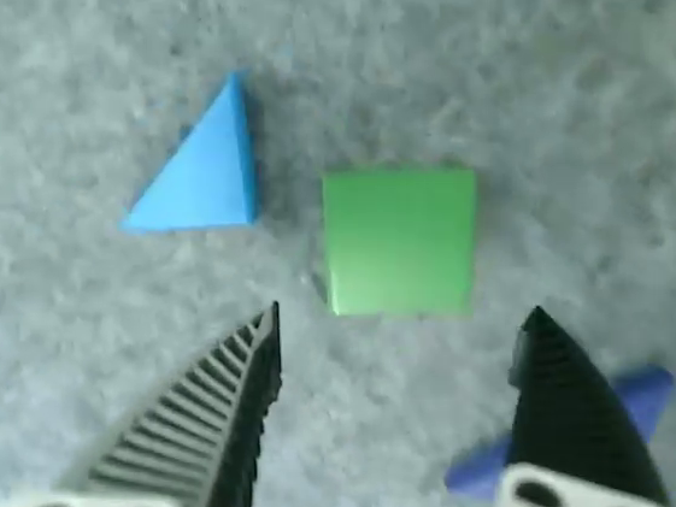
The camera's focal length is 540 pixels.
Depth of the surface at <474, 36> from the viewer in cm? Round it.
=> 12 cm.
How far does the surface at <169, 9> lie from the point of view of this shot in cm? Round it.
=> 12 cm.
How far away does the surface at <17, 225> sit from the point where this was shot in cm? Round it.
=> 14 cm.
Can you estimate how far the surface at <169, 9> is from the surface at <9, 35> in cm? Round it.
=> 4 cm.
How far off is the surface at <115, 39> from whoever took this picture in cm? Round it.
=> 13 cm.
